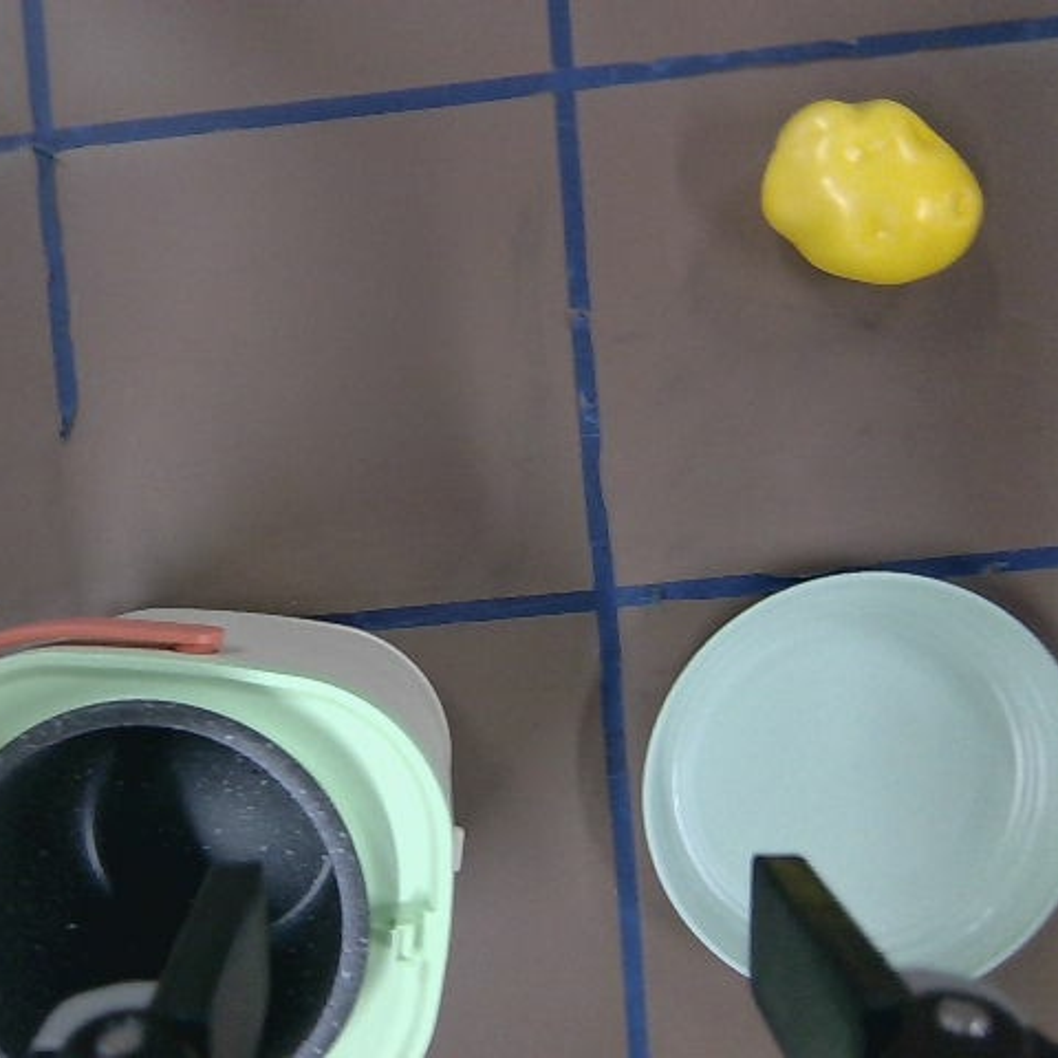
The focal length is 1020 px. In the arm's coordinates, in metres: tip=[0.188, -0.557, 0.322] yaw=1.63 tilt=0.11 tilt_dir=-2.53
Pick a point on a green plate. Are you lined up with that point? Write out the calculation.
Green plate: at (876, 726)
Where the gripper would land: (495, 649)
Error right in the picture ≈ 0.174 m
Error up in the picture ≈ -0.035 m
Picture right, in the arm's axes = (cos(yaw), sin(yaw)) = (cos(1.63), sin(1.63)) = (-0.059, 0.998)
Picture up, in the arm's axes = (-sin(yaw), cos(yaw)) = (-0.998, -0.059)
Move = error right × picture right + error up × picture up = 0.174 × (-0.059, 0.998) + (-0.035) × (-0.998, -0.059) = (0.025, 0.176) m
Goal = tip + move = (0.188, -0.557) + (0.025, 0.176) = (0.213, -0.381) m
Length of the move = √(0.025² + 0.176²) = 0.178 m
Lined up (within 0.02 m)? 0.178 ≥ 0.02, so no
